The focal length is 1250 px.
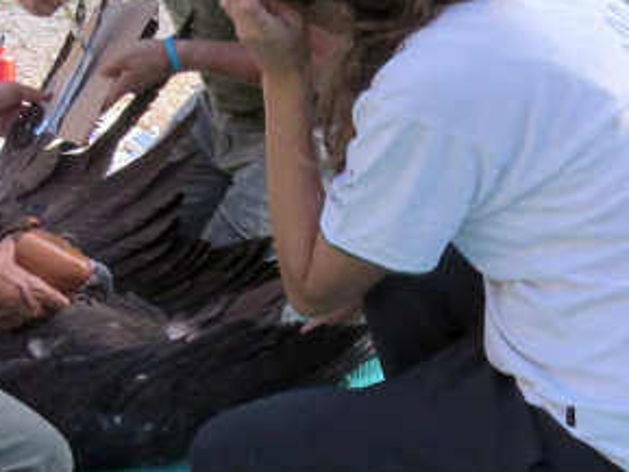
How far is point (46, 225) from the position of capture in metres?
3.29

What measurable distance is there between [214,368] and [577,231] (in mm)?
1062

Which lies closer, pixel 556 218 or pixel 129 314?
pixel 556 218

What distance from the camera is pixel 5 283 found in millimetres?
2664

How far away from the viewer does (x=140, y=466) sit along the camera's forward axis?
289cm

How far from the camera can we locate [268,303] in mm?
2989

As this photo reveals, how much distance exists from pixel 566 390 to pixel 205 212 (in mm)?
1767

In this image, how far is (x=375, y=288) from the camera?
249 centimetres

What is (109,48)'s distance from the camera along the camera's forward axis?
11.0 ft

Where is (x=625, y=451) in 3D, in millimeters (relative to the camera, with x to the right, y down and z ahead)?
(492, 339, 2057)

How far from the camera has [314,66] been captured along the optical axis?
2310 mm

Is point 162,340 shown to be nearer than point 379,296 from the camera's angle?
No

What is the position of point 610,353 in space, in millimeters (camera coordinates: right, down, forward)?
(462, 182, 2018)

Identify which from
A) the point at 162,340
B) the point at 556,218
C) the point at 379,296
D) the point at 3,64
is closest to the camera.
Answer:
the point at 556,218

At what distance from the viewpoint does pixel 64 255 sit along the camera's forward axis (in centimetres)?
288

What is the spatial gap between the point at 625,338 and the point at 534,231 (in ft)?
0.70

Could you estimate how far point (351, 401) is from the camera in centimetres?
233

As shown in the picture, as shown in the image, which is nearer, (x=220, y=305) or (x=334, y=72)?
(x=334, y=72)

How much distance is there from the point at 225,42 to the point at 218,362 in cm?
103

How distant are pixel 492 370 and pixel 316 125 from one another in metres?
0.54

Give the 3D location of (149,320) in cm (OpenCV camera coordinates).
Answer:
(-42, 21, 315)

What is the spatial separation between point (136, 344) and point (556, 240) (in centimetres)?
121

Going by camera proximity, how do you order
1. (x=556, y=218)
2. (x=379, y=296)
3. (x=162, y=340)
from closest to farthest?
(x=556, y=218), (x=379, y=296), (x=162, y=340)
